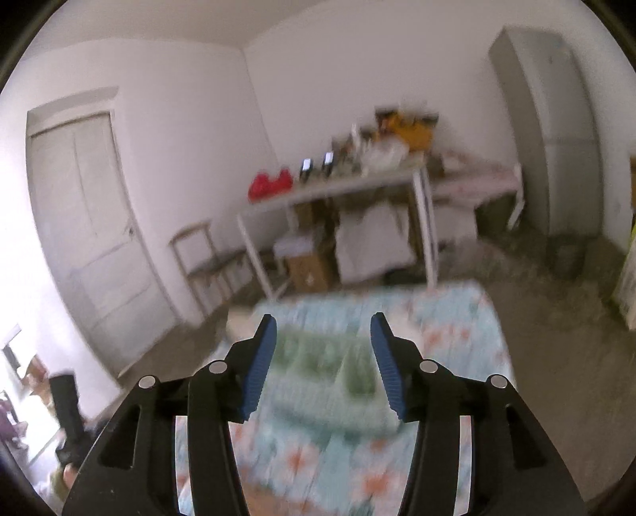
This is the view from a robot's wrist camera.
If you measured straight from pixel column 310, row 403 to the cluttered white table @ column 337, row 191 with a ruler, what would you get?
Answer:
Approximately 3.3 feet
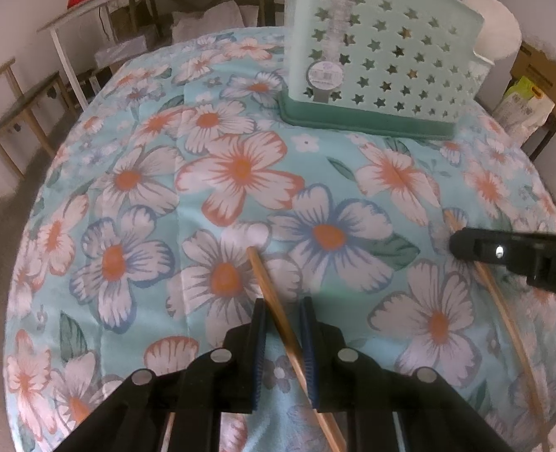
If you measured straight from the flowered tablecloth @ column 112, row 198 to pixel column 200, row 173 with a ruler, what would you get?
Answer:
Approximately 0.2 feet
